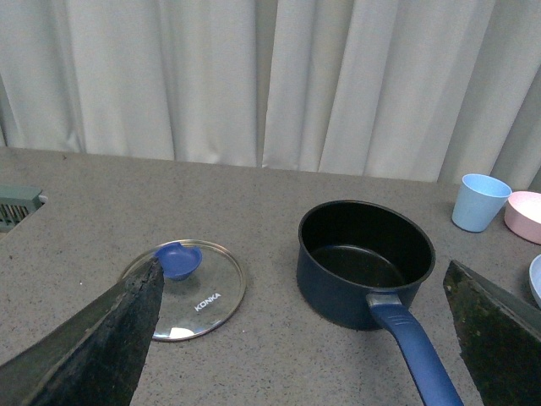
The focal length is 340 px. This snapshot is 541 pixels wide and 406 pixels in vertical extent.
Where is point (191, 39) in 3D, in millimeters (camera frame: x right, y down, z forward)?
(-145, -310, 615)

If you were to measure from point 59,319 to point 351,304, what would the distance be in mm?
343

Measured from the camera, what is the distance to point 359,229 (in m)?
0.507

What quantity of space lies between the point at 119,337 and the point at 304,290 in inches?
14.66

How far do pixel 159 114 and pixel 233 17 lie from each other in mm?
243

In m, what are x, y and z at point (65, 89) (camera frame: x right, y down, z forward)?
(-0.425, -0.247, 0.693)

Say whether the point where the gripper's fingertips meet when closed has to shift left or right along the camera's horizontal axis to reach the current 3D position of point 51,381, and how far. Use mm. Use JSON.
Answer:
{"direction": "left", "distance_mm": 48}

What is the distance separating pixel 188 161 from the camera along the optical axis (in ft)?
2.453

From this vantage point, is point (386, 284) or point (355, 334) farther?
point (386, 284)

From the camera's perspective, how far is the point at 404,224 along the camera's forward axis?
18.16 inches

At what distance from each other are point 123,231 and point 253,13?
42.7 centimetres

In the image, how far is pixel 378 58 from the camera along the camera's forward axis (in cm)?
59.6

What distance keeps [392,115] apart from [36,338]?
67.2 centimetres

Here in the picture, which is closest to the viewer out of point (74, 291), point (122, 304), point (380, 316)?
point (122, 304)

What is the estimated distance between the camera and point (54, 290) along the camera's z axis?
1.418 feet

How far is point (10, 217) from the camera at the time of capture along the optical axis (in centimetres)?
62.5

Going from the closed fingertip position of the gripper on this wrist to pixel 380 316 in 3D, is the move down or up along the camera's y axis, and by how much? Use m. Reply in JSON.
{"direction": "down", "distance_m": 0.088}

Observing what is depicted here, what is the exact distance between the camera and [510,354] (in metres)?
0.075

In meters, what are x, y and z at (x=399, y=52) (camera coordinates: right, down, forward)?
(0.234, -0.284, 0.607)

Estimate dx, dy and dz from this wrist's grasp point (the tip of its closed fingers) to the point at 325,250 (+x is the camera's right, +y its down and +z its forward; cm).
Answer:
(7.3, 4.6, 41.4)

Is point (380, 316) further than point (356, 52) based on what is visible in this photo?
No

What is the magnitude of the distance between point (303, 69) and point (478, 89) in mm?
350

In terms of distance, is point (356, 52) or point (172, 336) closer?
point (172, 336)

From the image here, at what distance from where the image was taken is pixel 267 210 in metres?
0.614

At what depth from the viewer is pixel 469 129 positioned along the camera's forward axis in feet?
2.293

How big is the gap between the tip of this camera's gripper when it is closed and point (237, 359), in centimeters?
30.8

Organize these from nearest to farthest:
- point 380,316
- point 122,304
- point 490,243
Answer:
point 122,304
point 380,316
point 490,243
